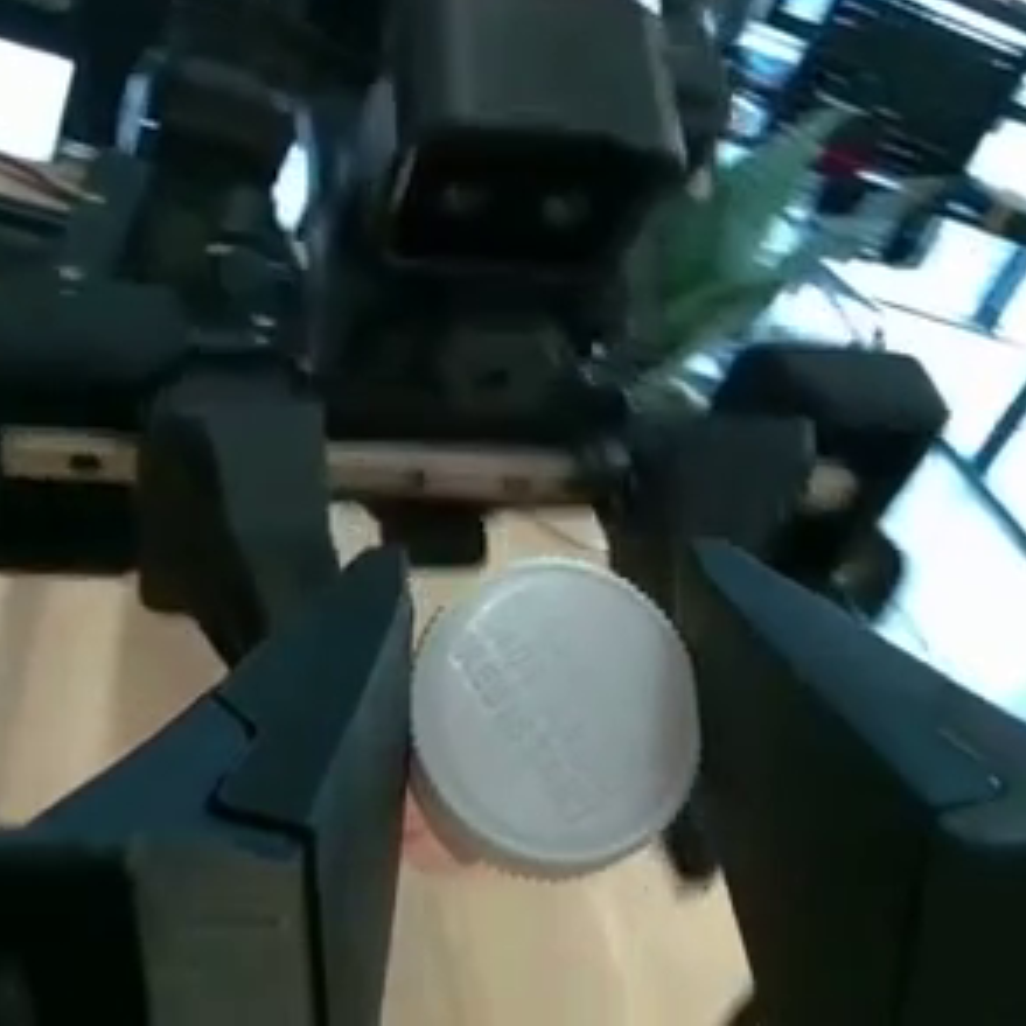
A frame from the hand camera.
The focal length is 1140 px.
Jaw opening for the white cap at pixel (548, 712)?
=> I'd say 1 in.
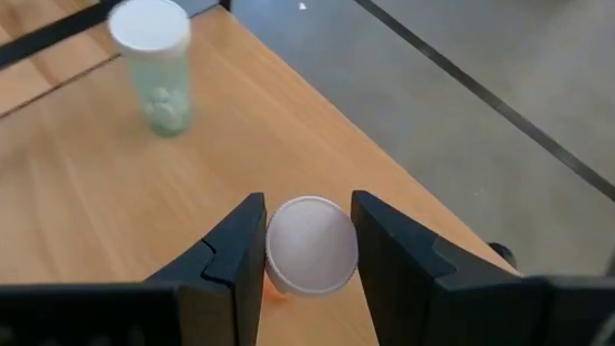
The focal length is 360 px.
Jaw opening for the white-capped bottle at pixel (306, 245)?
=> I'd say 1 in.
